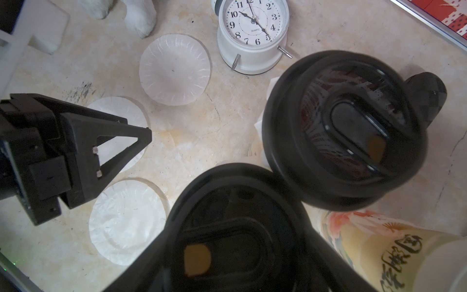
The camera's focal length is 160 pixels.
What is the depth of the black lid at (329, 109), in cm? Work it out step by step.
True size ≈ 6.8 cm
Endpoints: (304, 58), (374, 201)
Apparent size = √((374 - 304)² + (201 - 58)²) = 159 px
Distance = focal length × true size / apparent size = 160 × 6.8 / 159 = 6.8 cm
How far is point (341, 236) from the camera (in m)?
0.182
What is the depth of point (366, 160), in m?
0.070
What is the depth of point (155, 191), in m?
0.250
